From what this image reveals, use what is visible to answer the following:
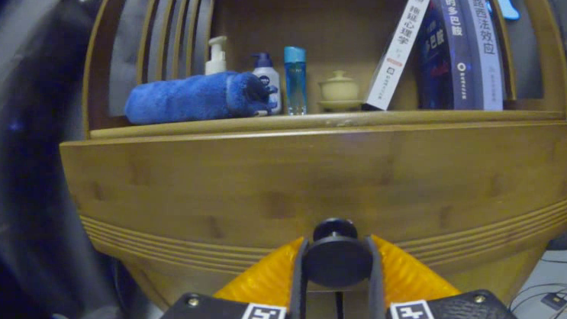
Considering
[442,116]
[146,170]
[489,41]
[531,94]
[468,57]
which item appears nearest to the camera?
[442,116]

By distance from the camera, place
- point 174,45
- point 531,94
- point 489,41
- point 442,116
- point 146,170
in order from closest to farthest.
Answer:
point 442,116
point 146,170
point 489,41
point 174,45
point 531,94

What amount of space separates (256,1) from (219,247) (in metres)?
0.603

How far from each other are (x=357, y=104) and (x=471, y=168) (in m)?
0.289

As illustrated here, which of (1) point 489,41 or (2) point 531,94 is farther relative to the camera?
(2) point 531,94

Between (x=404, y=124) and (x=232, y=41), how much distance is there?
1.677 feet

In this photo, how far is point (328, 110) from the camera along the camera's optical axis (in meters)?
0.436

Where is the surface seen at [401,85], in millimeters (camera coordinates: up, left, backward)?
(185, -247, -472)

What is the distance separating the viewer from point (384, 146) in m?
0.163

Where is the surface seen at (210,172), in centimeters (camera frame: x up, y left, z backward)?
(-1.2, 5.6, -18.3)

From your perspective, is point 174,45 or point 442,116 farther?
point 174,45

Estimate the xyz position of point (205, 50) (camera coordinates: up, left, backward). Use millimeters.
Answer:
(271, 188, -496)

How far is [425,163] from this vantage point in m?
0.161

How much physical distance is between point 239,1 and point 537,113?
2.145ft

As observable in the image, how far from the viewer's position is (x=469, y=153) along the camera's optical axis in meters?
0.153

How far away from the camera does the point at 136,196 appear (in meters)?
0.202

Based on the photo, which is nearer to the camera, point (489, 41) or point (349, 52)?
point (489, 41)

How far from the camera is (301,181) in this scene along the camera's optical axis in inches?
6.93

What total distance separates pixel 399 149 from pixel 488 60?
0.249 meters

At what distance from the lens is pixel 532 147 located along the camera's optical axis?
142 mm

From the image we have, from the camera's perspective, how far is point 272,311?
74 mm

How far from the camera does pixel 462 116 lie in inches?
6.37

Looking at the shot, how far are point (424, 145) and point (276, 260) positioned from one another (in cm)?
13.3
